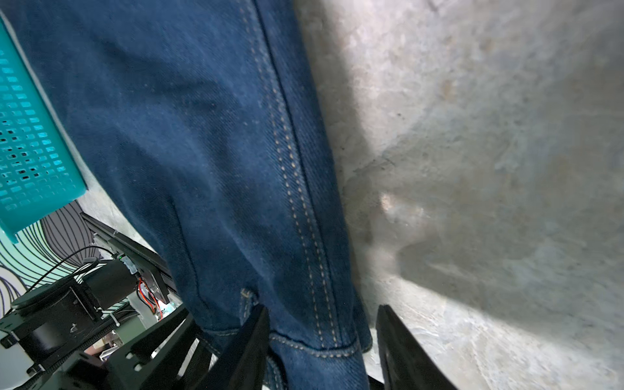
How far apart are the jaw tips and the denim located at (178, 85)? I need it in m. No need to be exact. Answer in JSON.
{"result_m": 0.11}
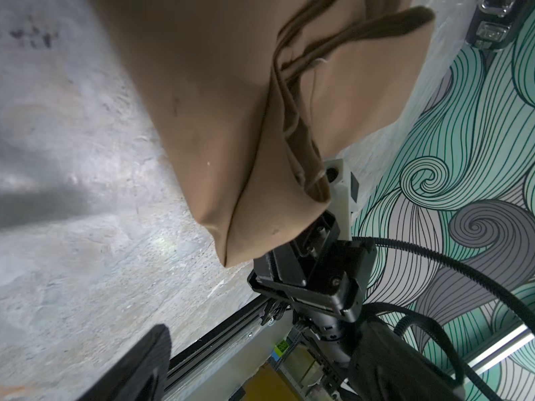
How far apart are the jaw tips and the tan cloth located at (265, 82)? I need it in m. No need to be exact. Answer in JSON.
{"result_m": 0.10}
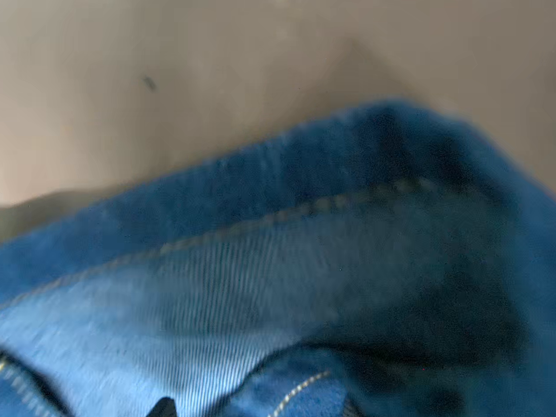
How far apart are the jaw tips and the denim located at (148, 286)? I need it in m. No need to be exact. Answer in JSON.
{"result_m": 0.05}
